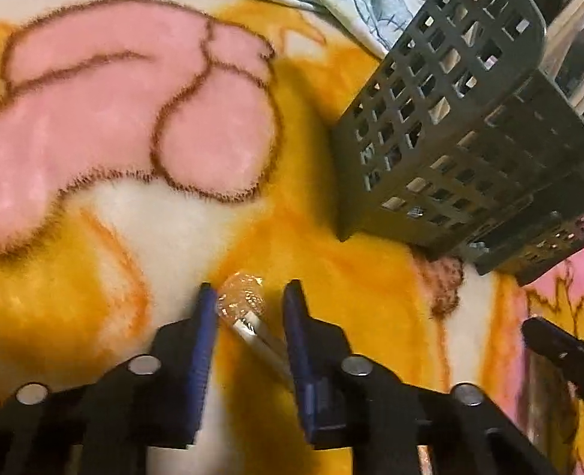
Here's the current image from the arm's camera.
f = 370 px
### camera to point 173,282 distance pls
roughly 4.6 inches

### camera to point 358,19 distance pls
roughly 10.2 inches

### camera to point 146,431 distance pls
roughly 2.4 inches

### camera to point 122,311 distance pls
roughly 4.1 inches

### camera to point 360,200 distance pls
roughly 6.1 inches

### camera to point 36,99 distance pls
roughly 4.5 inches

